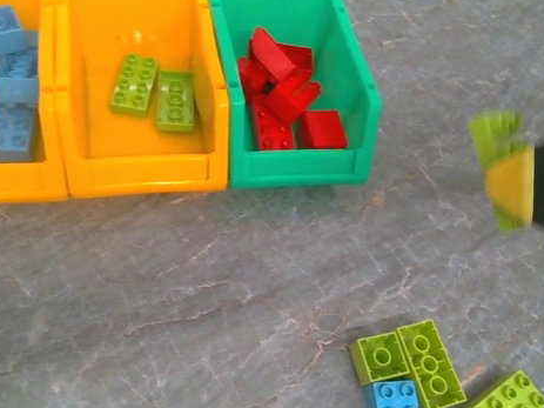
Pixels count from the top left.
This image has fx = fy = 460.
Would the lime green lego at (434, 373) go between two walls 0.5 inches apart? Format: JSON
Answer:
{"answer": false}
